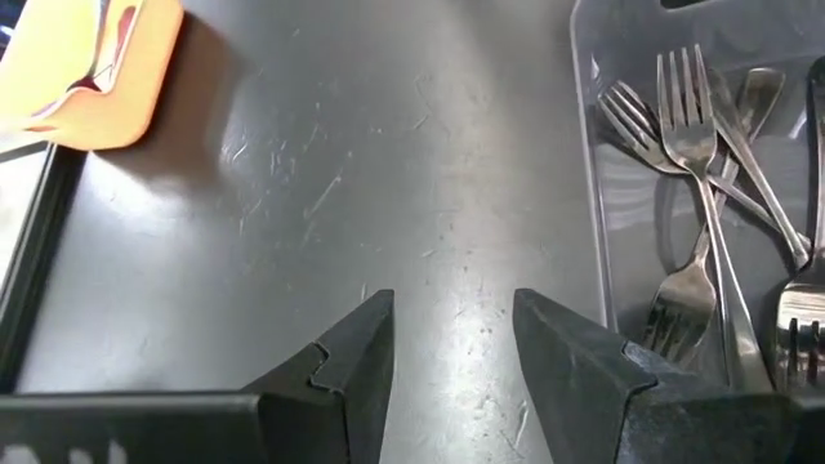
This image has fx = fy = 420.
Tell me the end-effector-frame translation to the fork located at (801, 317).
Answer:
right 6.0 in, down 1.4 in, forward 2.2 in
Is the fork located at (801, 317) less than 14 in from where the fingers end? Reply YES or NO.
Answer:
YES
